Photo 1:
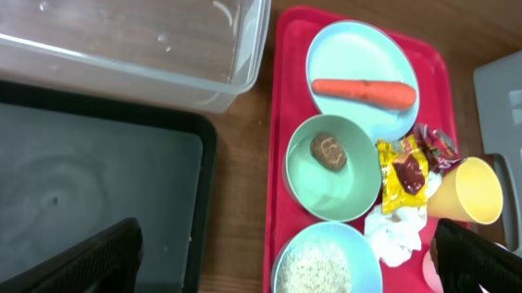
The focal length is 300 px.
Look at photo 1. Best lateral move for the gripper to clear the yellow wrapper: left.
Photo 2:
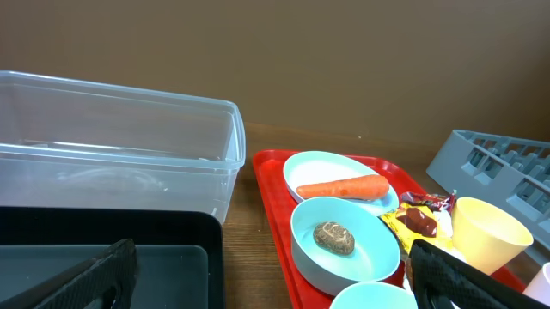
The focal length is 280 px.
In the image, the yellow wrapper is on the right.
